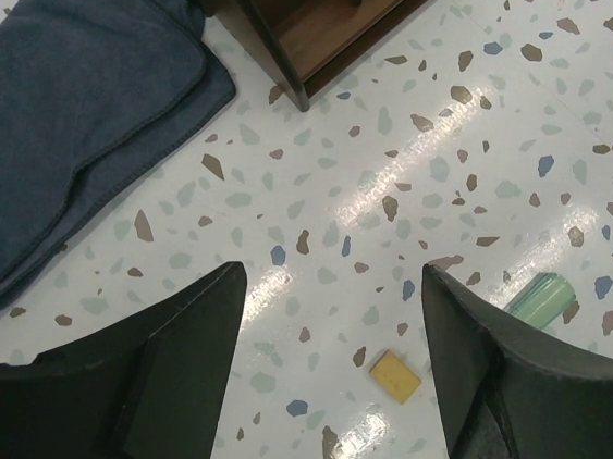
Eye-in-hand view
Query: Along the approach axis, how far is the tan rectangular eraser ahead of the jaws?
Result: Approximately 3.1 cm
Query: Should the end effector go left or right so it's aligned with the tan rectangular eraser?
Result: Right
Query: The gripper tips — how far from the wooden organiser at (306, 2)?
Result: Approximately 24.1 cm
